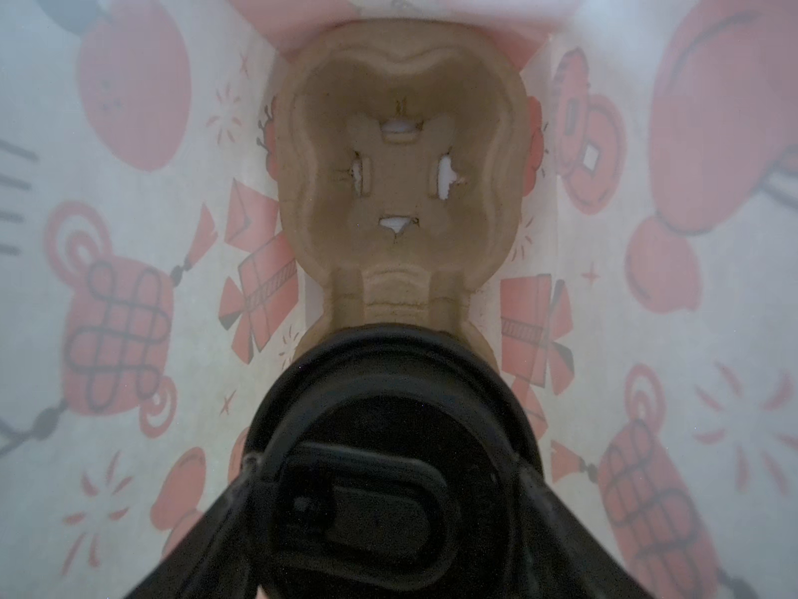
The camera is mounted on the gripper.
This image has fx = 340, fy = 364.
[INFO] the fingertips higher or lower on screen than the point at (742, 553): higher
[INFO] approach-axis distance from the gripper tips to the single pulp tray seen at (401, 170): 4 inches
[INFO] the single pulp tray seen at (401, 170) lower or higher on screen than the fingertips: higher
